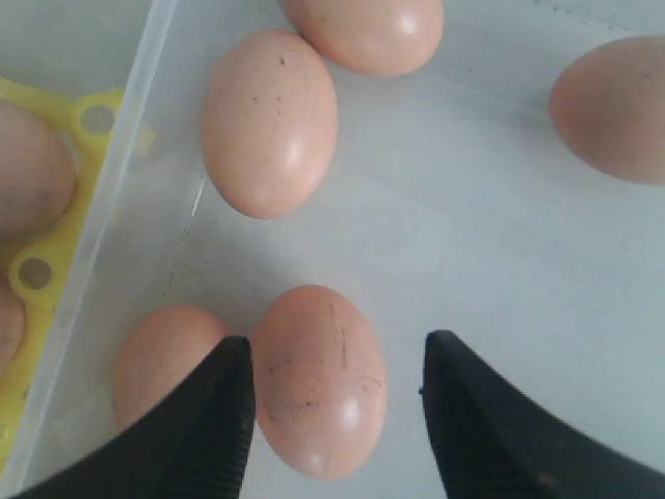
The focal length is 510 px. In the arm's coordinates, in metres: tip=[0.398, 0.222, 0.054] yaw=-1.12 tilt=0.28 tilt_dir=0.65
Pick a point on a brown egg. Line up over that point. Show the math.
Brown egg: pixel (319, 371)
Going straight down, the gripper lands at: (340, 334)
Gap right in the picture ≈ -0.006 m
Gap up in the picture ≈ -0.009 m
Picture right, in the arm's axes = (cos(yaw), sin(yaw)) = (cos(-1.12), sin(-1.12)) = (0.436, -0.900)
Picture up, in the arm's axes = (-sin(yaw), cos(yaw)) = (0.900, 0.436)
Move = gap right × picture right + gap up × picture up = -0.006 × (0.436, -0.900) + (-0.009) × (0.900, 0.436) = (-0.011, 0.001) m
New position = tip + move = (0.398, 0.222) + (-0.011, 0.001) = (0.387, 0.223) m
Distance to move = √((-0.011)² + 0.001²) = 0.011 m
Lined up to begin with (within 0.02 m)? 0.011 < 0.02, so yes
